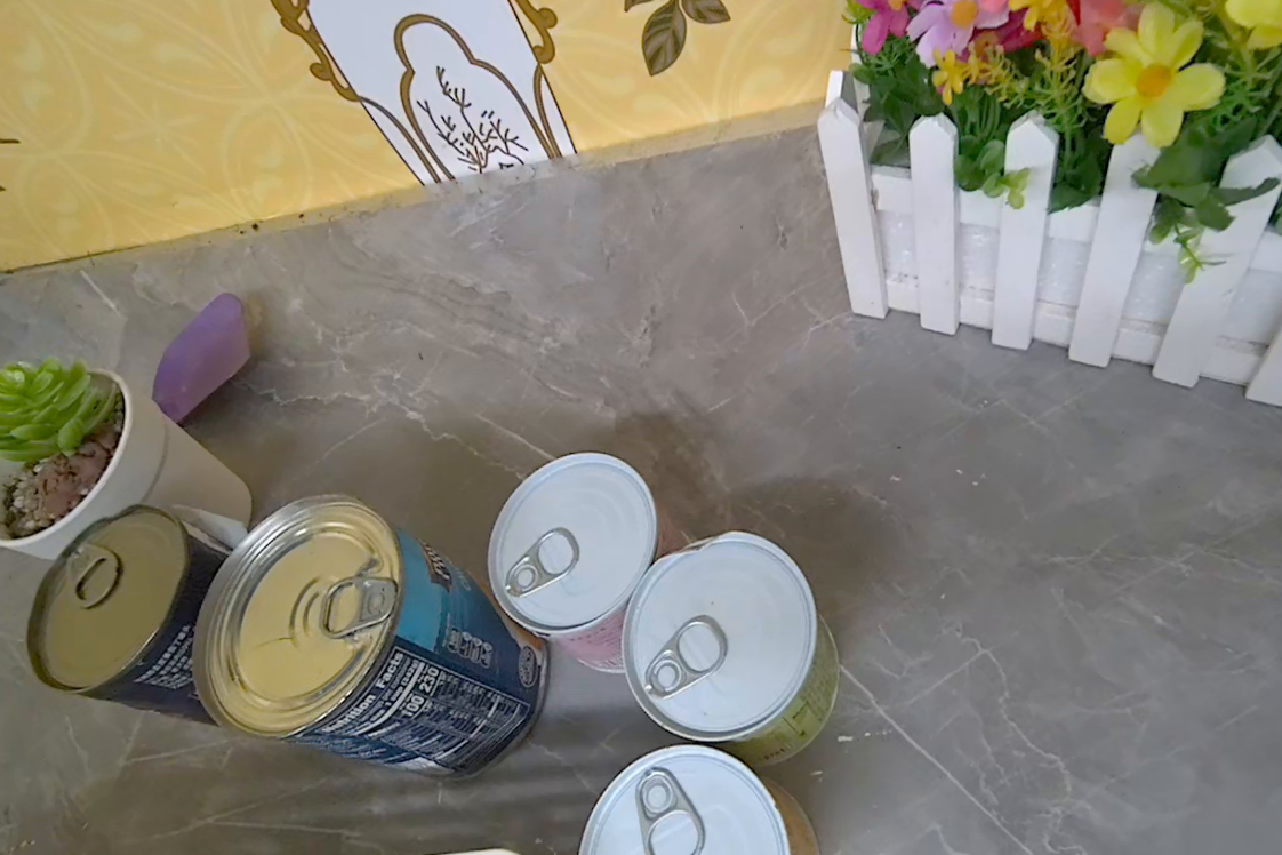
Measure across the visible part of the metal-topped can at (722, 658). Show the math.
True size ≈ 7.4 cm
Endpoints: (637, 697), (818, 616)
Size in pixels = √((818 - 637)² + (697 - 616)²) = 198 px
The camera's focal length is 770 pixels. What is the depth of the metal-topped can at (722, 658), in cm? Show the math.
Distance = focal length × true size / size in pixels = 770 × 7.4 / 198 = 28.8 cm
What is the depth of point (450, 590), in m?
0.30
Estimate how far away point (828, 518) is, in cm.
36.7
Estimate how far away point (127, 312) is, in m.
0.56
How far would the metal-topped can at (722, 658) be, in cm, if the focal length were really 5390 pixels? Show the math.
Distance = focal length × true size / size in pixels = 5390 × 7.4 / 198 = 201.4 cm
